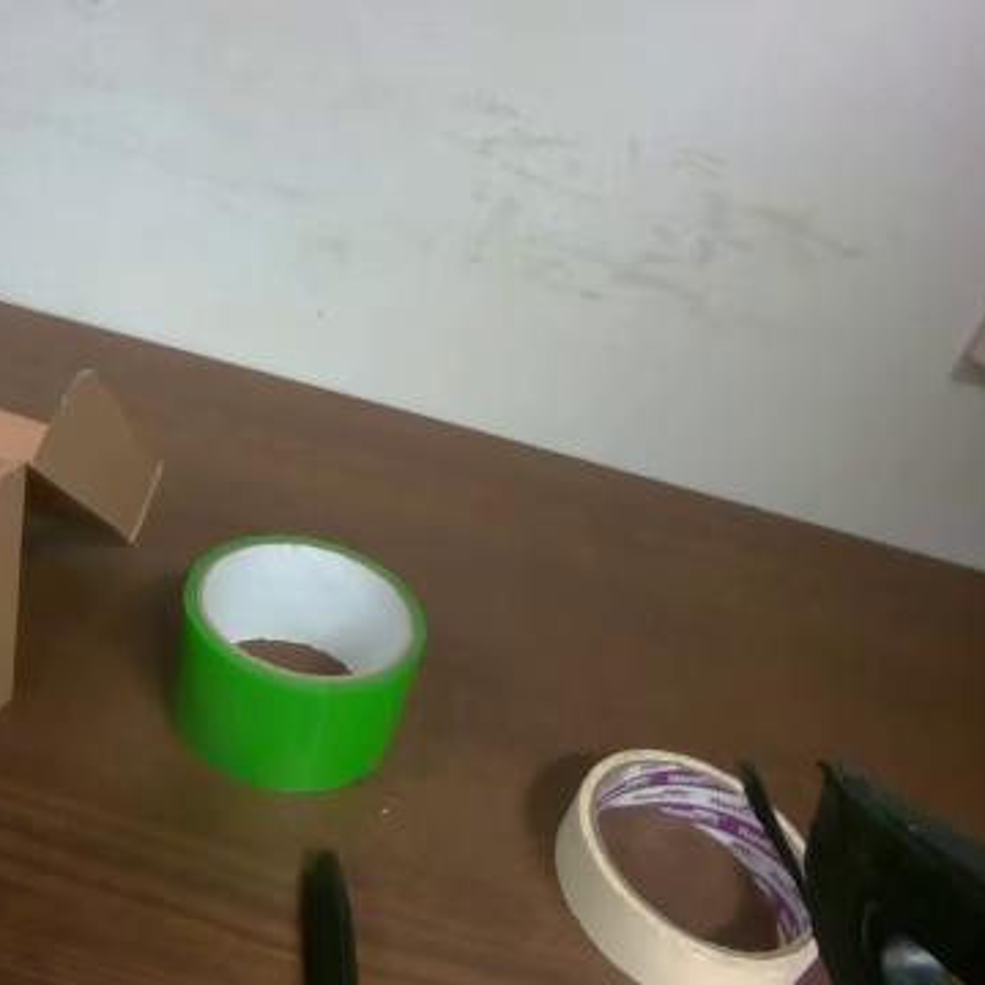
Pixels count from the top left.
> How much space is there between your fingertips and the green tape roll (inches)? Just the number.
8.1
